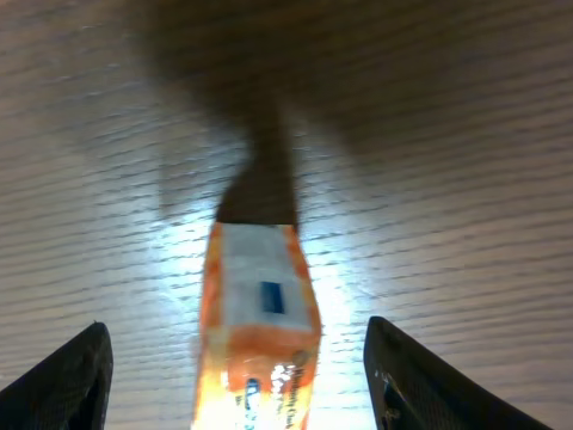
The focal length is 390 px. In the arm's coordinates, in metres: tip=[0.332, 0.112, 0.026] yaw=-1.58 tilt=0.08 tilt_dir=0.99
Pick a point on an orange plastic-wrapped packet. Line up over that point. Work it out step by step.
Orange plastic-wrapped packet: at (260, 315)
Where the gripper would land: (230, 355)
Gap right in the picture ~ 0.007 m
Gap up in the picture ~ 0.021 m
Picture right, in the arm's axes = (cos(yaw), sin(yaw)) = (cos(-1.58), sin(-1.58)) = (-0.009, -1.000)
Picture up, in the arm's axes = (-sin(yaw), cos(yaw)) = (1.000, -0.009)
Move = gap right * picture right + gap up * picture up = 0.007 * (-0.009, -1.000) + 0.021 * (1.000, -0.009) = (0.021, -0.007) m
Goal = tip + move = (0.332, 0.112) + (0.021, -0.007) = (0.353, 0.105) m
Length of the move = sqrt(0.021**2 + (-0.007)**2) = 0.022 m
Lined up before moving (within 0.02 m)? 0.022 >= 0.02, so no
